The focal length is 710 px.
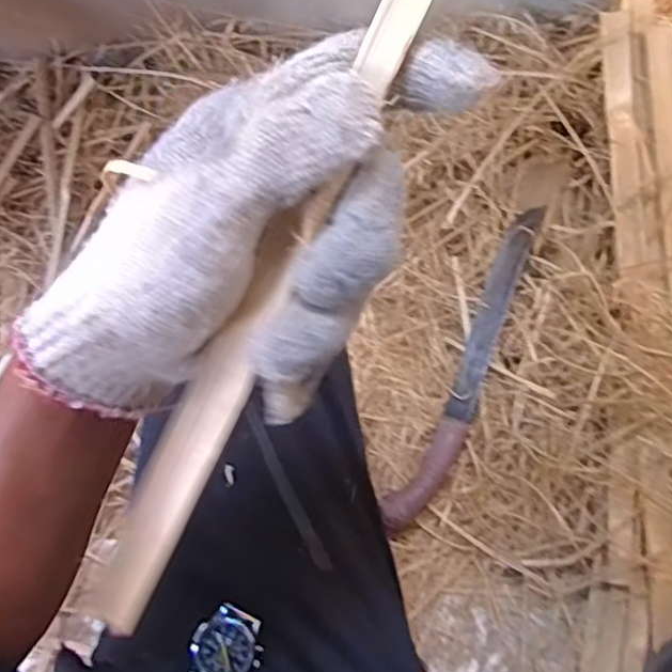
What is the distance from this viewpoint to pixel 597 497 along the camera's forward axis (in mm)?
778

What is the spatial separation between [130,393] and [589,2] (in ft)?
2.92

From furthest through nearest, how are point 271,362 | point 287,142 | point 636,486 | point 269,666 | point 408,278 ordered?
1. point 408,278
2. point 636,486
3. point 269,666
4. point 271,362
5. point 287,142

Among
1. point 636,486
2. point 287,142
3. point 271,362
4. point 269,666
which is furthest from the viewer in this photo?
point 636,486

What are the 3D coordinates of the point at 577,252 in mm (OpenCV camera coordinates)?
(288, -100, 830)

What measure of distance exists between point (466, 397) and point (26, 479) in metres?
0.58

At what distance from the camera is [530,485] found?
31.03 inches

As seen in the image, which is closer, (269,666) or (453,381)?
(269,666)

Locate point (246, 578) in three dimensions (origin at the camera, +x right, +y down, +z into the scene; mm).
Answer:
(-57, 154, 469)

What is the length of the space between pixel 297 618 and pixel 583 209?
62.9 cm

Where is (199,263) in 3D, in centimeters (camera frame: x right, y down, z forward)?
(-3.8, -2.1, 19.8)

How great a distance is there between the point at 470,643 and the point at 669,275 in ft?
1.50

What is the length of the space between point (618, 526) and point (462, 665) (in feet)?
0.74

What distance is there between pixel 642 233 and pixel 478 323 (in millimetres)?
211

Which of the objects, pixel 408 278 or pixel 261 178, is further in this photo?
pixel 408 278

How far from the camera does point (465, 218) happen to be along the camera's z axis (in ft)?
2.89

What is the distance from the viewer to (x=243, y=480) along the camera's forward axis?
0.47 m

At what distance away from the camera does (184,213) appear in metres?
0.19

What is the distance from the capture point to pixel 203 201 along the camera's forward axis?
19.2 centimetres

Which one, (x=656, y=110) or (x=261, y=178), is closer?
(x=261, y=178)

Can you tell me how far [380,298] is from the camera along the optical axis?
0.87m

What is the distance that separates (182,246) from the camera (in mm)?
196

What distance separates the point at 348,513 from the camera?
484 millimetres
